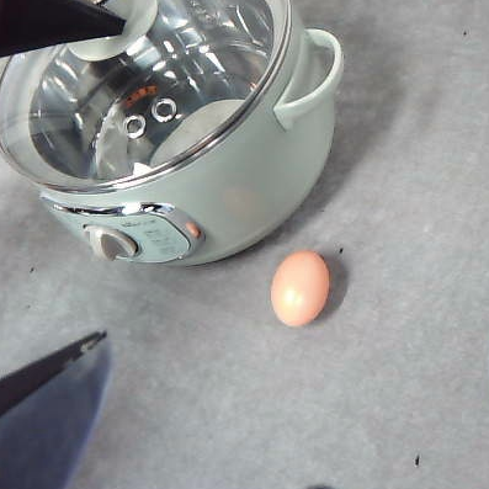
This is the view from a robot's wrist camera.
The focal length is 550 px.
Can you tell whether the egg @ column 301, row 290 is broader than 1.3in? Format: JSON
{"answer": true}
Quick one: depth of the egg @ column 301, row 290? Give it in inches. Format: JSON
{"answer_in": 15.7}
